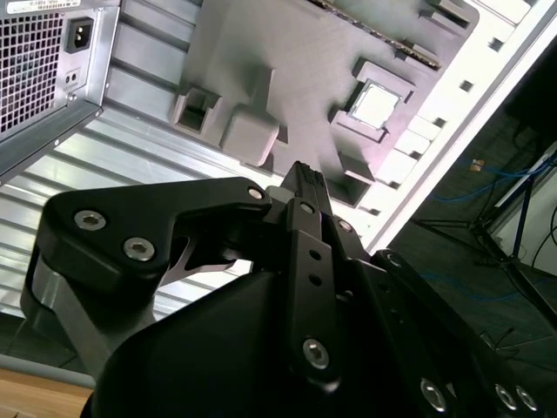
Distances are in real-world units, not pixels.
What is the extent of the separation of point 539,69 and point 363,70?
115.2 cm

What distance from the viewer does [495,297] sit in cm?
169.1

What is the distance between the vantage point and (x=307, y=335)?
0.223 ft

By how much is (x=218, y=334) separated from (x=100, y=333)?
2.3cm

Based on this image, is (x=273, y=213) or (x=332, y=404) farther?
(x=273, y=213)

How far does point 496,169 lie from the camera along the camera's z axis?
130.9 centimetres

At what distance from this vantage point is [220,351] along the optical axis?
64 mm

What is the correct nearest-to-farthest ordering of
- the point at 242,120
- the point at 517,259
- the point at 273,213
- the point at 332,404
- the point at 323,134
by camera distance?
the point at 332,404 → the point at 273,213 → the point at 242,120 → the point at 323,134 → the point at 517,259

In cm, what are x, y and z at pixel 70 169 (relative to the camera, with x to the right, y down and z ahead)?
(-22.9, -4.1, 37.6)

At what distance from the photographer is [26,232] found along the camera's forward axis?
1.389 ft

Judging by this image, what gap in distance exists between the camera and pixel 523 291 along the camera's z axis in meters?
1.05

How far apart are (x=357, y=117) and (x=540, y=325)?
211.4 centimetres

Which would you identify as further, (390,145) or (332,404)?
(390,145)

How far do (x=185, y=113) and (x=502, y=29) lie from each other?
0.29 meters

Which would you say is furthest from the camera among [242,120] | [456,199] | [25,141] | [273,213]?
[456,199]

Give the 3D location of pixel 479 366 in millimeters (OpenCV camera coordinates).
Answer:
(51, 40, 86)

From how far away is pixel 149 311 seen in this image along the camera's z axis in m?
0.08

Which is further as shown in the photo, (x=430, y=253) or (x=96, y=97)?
(x=430, y=253)

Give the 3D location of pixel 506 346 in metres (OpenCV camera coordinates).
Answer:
(1.284, 0.779, 1.908)

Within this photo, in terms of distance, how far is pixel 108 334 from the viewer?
6.7cm

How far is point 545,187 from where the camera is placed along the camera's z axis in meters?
1.20

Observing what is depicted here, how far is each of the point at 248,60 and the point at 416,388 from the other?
301mm

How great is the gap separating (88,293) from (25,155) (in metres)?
0.21
